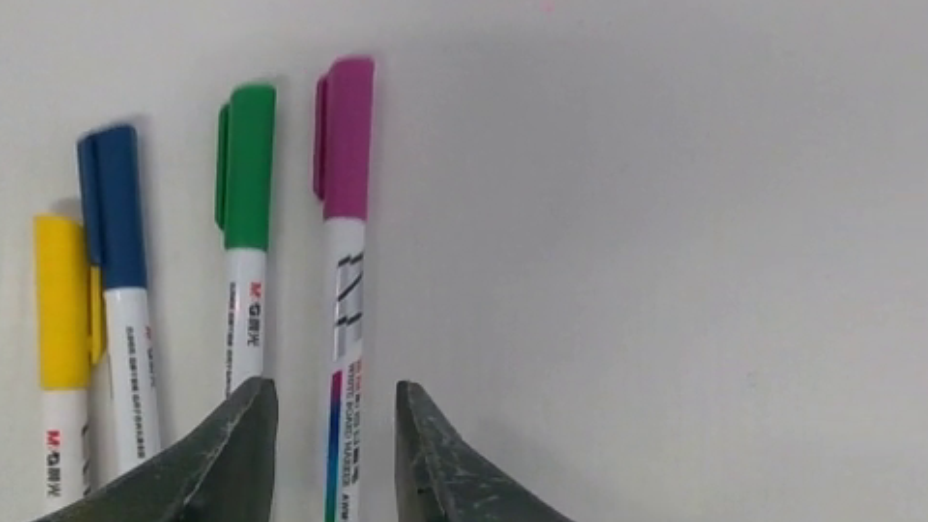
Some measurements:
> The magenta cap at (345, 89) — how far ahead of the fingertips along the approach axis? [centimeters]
8.2
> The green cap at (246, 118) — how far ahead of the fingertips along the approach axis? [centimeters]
7.3
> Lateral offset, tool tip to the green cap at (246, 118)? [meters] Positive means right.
-0.032
